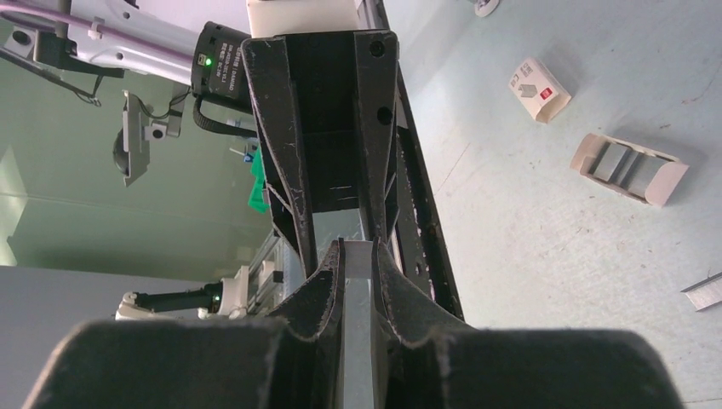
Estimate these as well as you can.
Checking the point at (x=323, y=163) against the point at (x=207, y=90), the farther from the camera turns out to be the point at (x=207, y=90).
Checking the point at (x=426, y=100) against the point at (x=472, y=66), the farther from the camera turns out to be the point at (x=426, y=100).
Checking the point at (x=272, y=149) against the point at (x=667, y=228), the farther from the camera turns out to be the point at (x=667, y=228).
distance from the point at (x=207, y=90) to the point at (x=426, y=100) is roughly 298 mm
